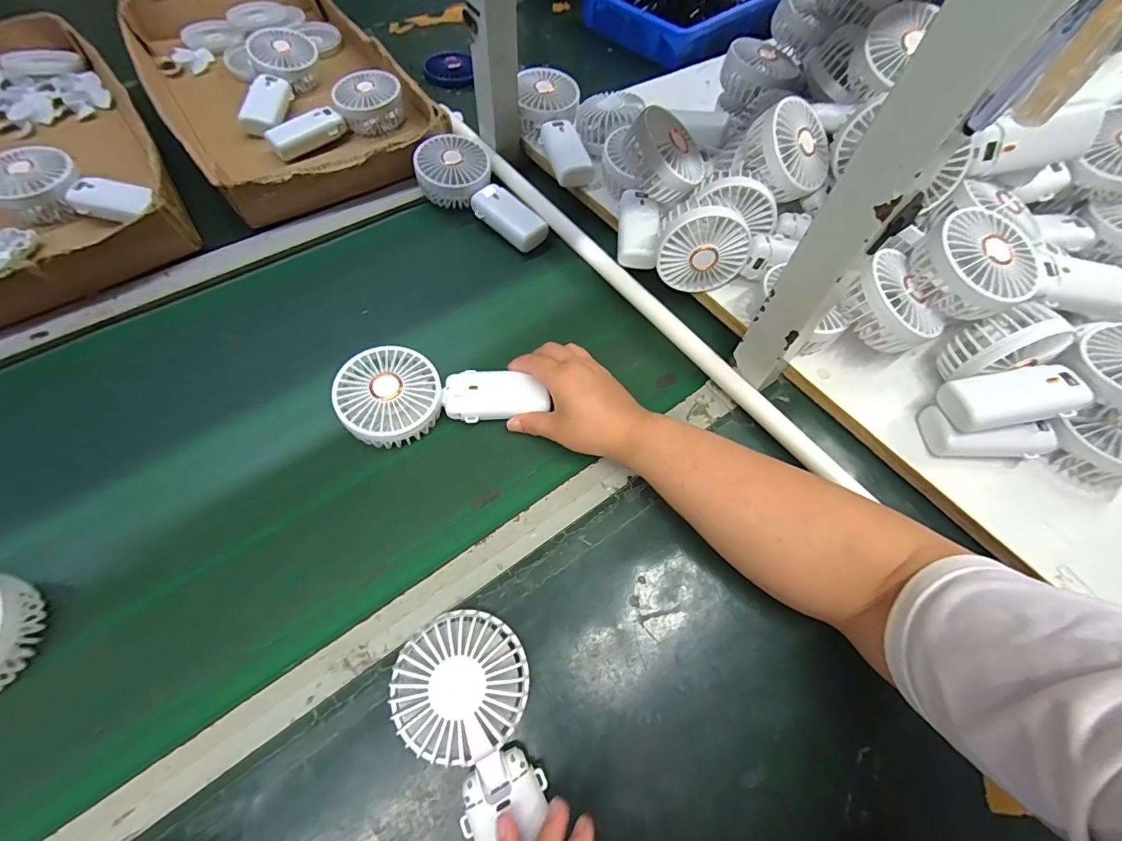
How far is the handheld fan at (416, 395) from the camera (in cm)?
42.8
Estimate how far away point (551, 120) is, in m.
0.553
